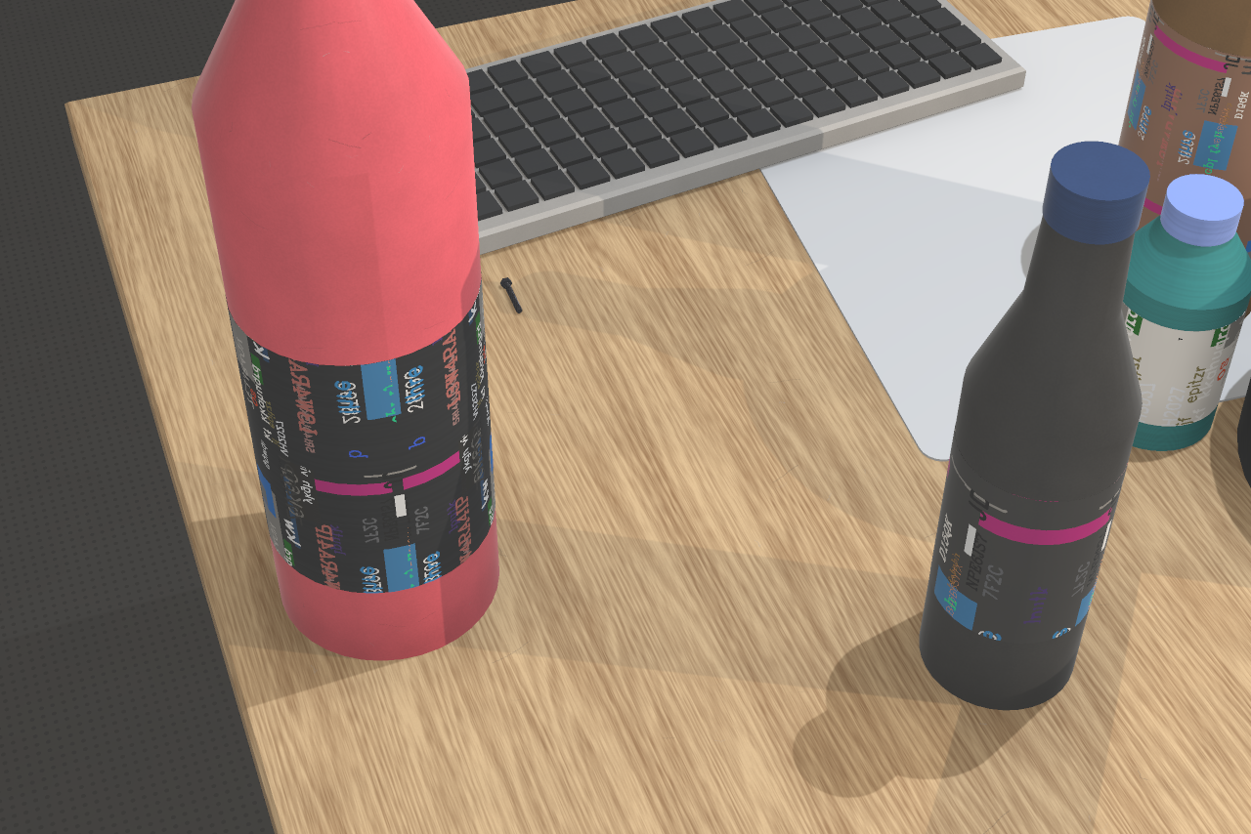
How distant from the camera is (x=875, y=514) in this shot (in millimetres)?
807

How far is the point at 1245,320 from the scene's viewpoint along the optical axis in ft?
2.93

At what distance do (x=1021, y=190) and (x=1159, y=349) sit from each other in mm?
188

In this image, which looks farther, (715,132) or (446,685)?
(715,132)

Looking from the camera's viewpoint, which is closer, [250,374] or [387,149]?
[387,149]

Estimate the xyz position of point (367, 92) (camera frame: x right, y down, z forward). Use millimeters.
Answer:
(-77, -98, 585)

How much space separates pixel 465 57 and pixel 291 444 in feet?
1.39

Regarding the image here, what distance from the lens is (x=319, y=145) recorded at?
1.921 feet

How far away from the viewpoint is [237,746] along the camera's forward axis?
1579 mm

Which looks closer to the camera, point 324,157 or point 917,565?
point 324,157

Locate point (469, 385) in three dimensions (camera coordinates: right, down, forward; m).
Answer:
(-0.055, -0.011, 0.682)

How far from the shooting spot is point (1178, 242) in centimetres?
77.4

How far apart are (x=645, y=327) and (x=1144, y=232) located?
0.23 meters

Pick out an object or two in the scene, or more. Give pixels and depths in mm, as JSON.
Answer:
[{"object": "bolt", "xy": [511, 294], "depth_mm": 900}]

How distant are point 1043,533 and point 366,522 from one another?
237 millimetres

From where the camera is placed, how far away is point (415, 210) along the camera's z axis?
0.61 m

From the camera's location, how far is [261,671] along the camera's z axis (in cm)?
74.7

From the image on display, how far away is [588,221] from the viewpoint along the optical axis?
0.94 m
